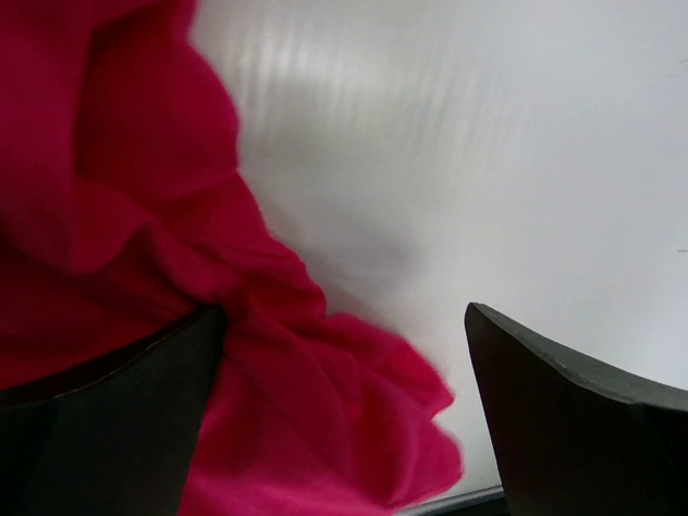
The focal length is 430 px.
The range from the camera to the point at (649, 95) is 18.0 cm.
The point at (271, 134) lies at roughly 13.3 cm from the camera.
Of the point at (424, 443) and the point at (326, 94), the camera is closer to the point at (326, 94).
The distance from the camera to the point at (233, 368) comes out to 14.4 cm.
